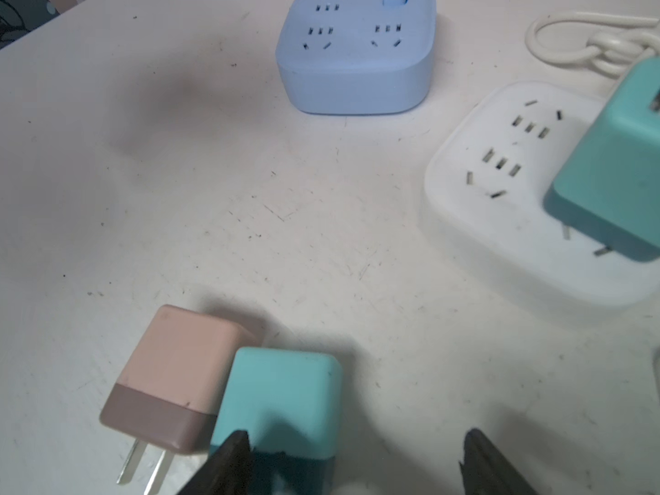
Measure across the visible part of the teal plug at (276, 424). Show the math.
Real span ≈ 4.2 cm
Edge pixels: (217, 416), (337, 434)
Apparent span = √((337 - 217)² + (434 - 416)²) = 121 px
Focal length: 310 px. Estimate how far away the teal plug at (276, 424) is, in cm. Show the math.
Depth = focal length × real span / apparent span = 310 × 4.2 / 121 = 10.8 cm
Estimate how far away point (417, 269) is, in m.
0.15
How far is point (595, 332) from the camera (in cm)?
12.9
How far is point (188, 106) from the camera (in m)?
0.22
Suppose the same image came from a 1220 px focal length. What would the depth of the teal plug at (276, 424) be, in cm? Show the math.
Depth = focal length × real span / apparent span = 1220 × 4.2 / 121 = 42.3 cm
